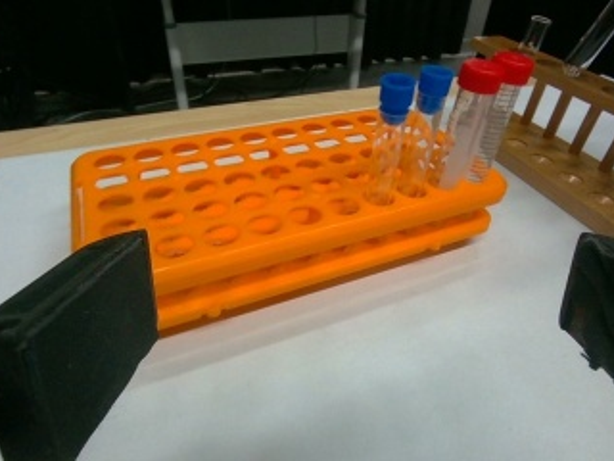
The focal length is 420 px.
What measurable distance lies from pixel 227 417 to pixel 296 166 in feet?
0.477

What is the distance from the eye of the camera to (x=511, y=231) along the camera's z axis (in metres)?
0.293

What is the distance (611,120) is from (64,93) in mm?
1922

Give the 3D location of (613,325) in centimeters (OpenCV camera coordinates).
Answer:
(5.5, 1.7, 7.2)

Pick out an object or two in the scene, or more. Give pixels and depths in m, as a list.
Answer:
- orange rack (277,210): 0.222 m

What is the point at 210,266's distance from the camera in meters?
0.195

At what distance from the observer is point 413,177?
0.236 m

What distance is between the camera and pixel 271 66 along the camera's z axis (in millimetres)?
2193

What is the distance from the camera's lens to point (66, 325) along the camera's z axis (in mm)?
63

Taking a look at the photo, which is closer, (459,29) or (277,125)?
(277,125)

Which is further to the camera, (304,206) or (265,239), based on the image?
(304,206)

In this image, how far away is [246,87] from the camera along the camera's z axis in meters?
2.055

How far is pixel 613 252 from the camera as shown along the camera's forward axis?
0.241 ft

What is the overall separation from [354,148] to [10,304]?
0.776 feet

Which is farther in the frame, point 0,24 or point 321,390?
point 0,24

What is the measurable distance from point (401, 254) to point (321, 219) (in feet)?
0.195

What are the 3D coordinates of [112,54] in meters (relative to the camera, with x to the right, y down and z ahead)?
(-0.672, -0.607, 1.451)

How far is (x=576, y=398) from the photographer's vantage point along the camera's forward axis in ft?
0.641
